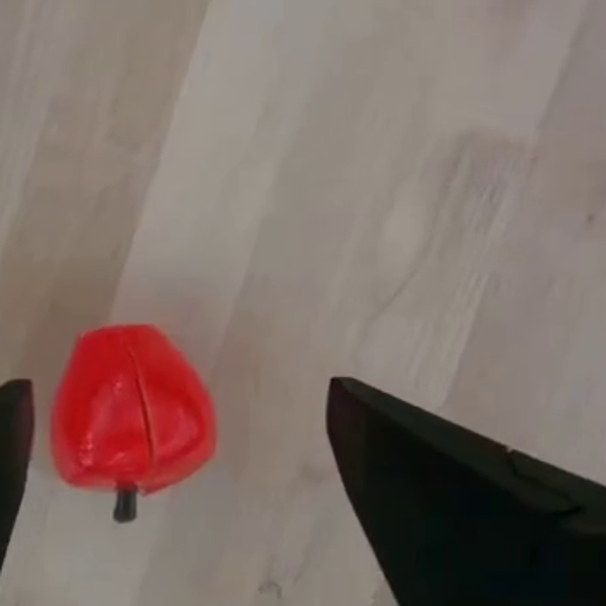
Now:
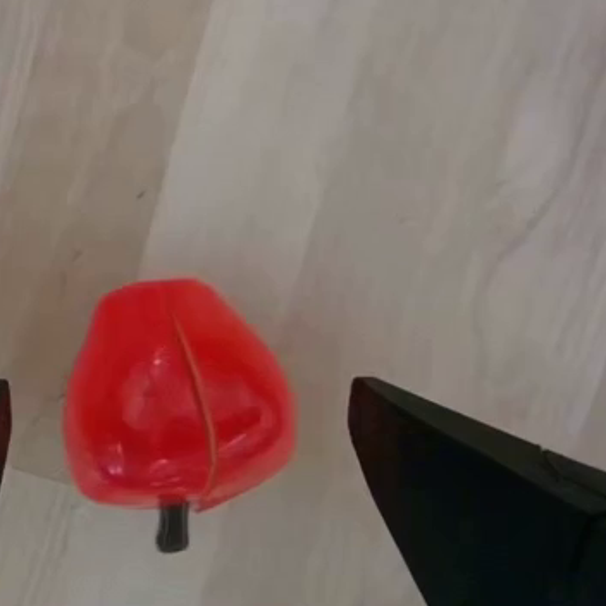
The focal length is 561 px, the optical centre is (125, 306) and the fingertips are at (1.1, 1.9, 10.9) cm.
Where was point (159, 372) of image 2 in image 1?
[119, 393]
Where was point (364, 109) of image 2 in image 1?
[281, 198]
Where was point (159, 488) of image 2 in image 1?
[116, 476]
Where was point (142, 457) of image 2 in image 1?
[105, 453]
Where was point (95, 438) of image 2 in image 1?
[72, 438]
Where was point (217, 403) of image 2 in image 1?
[159, 417]
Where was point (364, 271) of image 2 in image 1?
[278, 316]
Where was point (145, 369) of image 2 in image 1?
[110, 390]
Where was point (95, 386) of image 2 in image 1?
[73, 401]
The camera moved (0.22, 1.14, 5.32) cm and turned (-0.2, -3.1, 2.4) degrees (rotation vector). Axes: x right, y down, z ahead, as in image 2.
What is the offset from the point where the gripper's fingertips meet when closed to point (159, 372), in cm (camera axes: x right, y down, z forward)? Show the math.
In image 1: (119, 393)
Lens distortion: small, but there's too little parallax to triangulate reliably
Depth by eye ≈ 12.0 cm
Right of the camera = (x - centre x) * depth / focal length = (159 - 125) * 12.0 / 561 = 0.7 cm
Down from the camera = (y - centre y) * depth / focal length = (372 - 306) * 12.0 / 561 = 1.4 cm
From the fingertips = (right, down, depth) - fingertips = (0.7, 1.4, 12.0) - (1.1, 1.9, 10.9) = (-0.4, -0.5, 1.1) cm
Would closing now pinch that exact spot? maybe
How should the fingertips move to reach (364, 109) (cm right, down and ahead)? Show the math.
In image 1: (281, 198)
Lens distortion: small
Without the rotation = (281, 198) rotated by (0.2, 3.1, -2.4) degrees = (310, 187)
Shift in y = 187 - 109 = 78 px
Pixels from centre = 187 - 306 = -119 px
Depth = (focal length * move down - pixels from centre * move ahead) / shift = (561 * 1.14 - (-119) * 5.32) / 78 = (639.54 - (-633.08)) / 78 = 1272.62 / 78 = 16.3 cm
Right of the camera = (x - centre x) * depth / focal length = (364 - 125) * 16.3 / 561 = 6.9 cm
Down from the camera = (y - centre y) * depth / focal length = (109 - 306) * 16.3 / 561 = -5.7 cm
From the fingertips = (right, down, depth) - fingertips = (6.9, -5.7, 16.3) - (1.1, 1.9, 10.9) = (5.8, -7.6, 5.4) cm
Would closing now pinch that exact spot? no
